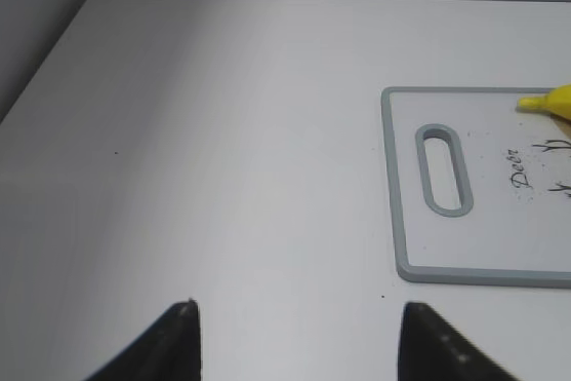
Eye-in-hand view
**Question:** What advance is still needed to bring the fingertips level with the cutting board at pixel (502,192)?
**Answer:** Estimated 30.8cm.

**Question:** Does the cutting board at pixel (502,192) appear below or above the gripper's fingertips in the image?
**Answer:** In the image, the cutting board at pixel (502,192) is above the gripper's fingertips.

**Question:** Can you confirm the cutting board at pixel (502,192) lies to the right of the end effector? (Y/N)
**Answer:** Y

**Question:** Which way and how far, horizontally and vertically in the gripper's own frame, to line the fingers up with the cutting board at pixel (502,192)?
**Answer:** Shift 17.8cm to the right and 6.8cm down.

